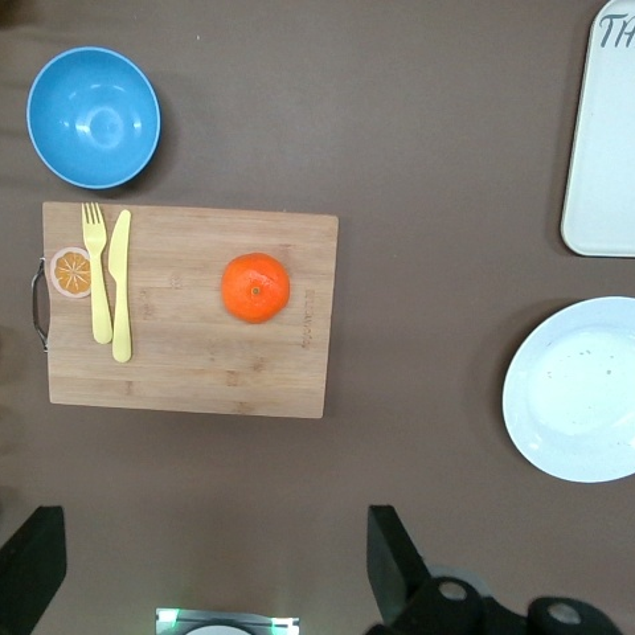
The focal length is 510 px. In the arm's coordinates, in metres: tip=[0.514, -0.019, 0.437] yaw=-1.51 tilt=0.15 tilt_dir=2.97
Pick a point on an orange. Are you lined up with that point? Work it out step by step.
Orange: pixel (255, 283)
Spot straight below the gripper: (253, 297)
Offset right in the picture ≈ 0.003 m
Offset up in the picture ≈ 0.015 m
Picture right, in the arm's axes = (cos(yaw), sin(yaw)) = (cos(-1.51), sin(-1.51)) = (0.061, -0.998)
Picture up, in the arm's axes = (-sin(yaw), cos(yaw)) = (0.998, 0.061)
Move = offset right × picture right + offset up × picture up = 0.003 × (0.061, -0.998) + 0.015 × (0.998, 0.061) = (0.015, -0.002) m
Target = tip + move = (0.514, -0.019) + (0.015, -0.002) = (0.529, -0.021) m
Distance to move = √(0.015² + (-0.002)²) = 0.015 m
Lined up (within 0.02 m)? 0.015 < 0.02, so yes
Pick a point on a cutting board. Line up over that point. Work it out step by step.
Cutting board: pixel (200, 360)
Spot straight below the gripper: (253, 297)
Offset right in the picture ≈ -0.065 m
Offset up in the picture ≈ -0.085 m
Picture right, in the arm's axes = (cos(yaw), sin(yaw)) = (cos(-1.51), sin(-1.51)) = (0.061, -0.998)
Picture up, in the arm's axes = (-sin(yaw), cos(yaw)) = (0.998, 0.061)
Move = offset right × picture right + offset up × picture up = -0.065 × (0.061, -0.998) + (-0.085) × (0.998, 0.061) = (-0.089, 0.060) m
Target = tip + move = (0.514, -0.019) + (-0.089, 0.060) = (0.425, 0.041) m
Distance to move = √((-0.089)² + 0.060²) = 0.107 m
Lined up before the move (within 0.02 m)? 0.107 ≥ 0.02, so no
